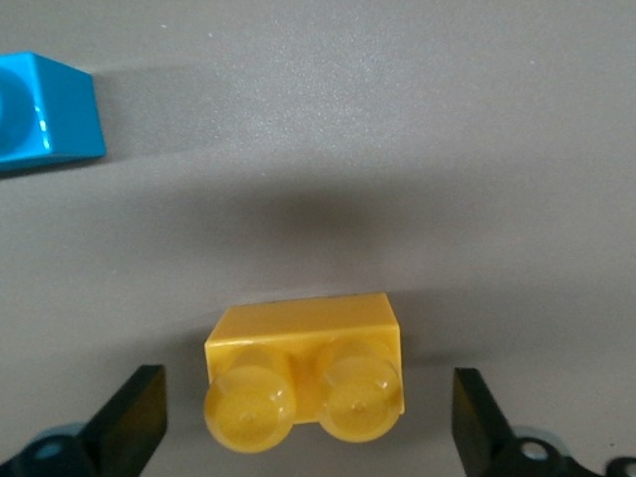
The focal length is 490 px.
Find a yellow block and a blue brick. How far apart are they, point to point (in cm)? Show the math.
Yellow block: at (297, 361), depth ≈ 15.5 cm
Blue brick: at (14, 111), depth ≈ 13.4 cm
Gap across the image ≈ 10.8 cm
Depth gap = 15.5 - 13.4 = 2.1 cm
Distance = √(gap across the image² + depth gap²) = √(10.8² + 2.1²) = 11.0 cm
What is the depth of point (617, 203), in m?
0.194
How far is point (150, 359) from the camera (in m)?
0.188
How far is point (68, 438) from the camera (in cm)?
10.8
